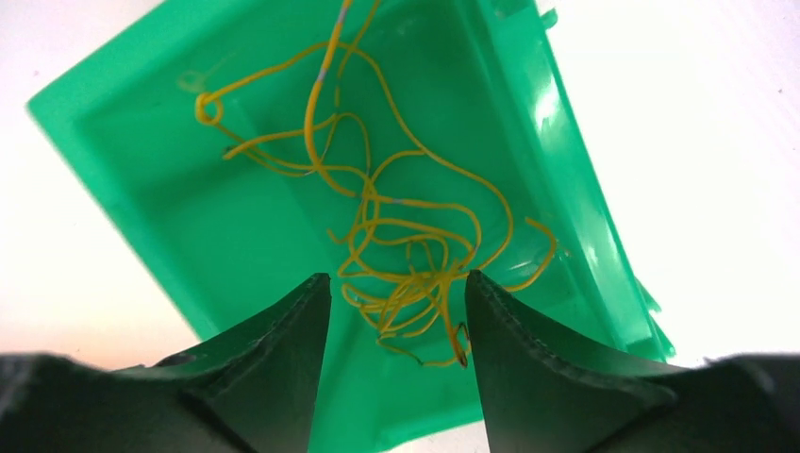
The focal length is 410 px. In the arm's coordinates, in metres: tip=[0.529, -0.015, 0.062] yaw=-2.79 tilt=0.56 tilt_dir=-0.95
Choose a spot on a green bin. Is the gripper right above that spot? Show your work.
Green bin: pixel (224, 224)
Spot straight below the gripper: (410, 243)
Gap right in the picture ≈ -0.059 m
Gap up in the picture ≈ 0.022 m
Picture right, in the arm's axes = (cos(yaw), sin(yaw)) = (cos(-2.79), sin(-2.79)) = (-0.939, -0.344)
Picture up, in the arm's axes = (-sin(yaw), cos(yaw)) = (0.344, -0.939)
Move = gap right × picture right + gap up × picture up = -0.059 × (-0.939, -0.344) + 0.022 × (0.344, -0.939) = (0.063, 0.000) m
New position = tip + move = (0.529, -0.015) + (0.063, 0.000) = (0.592, -0.015) m
Distance to move = √(0.063² + 0.000²) = 0.063 m
Lined up (within 0.02 m)? 0.063 ≥ 0.02, so no
